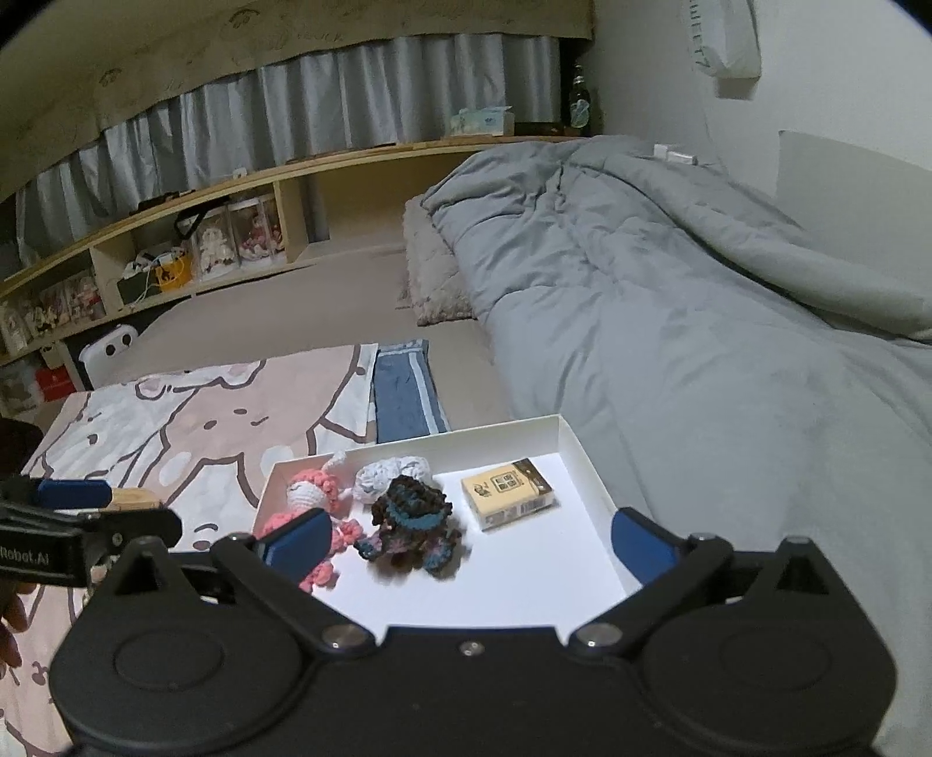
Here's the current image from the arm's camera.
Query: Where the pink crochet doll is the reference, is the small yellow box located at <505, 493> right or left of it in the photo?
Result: right
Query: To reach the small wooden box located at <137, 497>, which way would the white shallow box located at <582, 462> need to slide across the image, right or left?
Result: left
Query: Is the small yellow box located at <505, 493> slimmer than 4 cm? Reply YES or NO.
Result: NO
